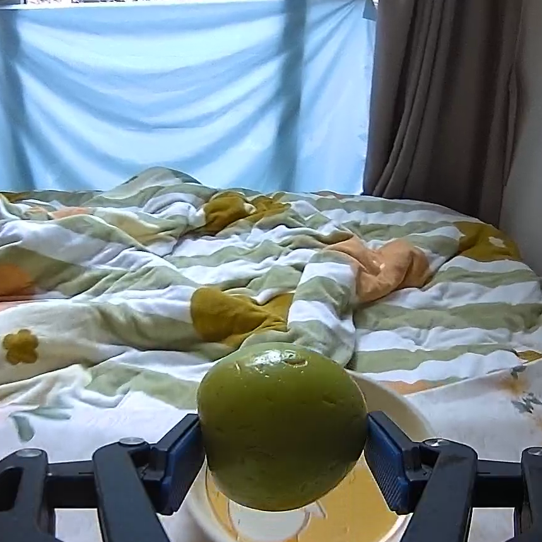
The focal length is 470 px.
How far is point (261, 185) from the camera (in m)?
1.51
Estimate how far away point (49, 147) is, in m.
1.33
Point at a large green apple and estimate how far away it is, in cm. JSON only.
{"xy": [284, 429], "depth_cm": 11.9}
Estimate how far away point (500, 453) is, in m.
0.37
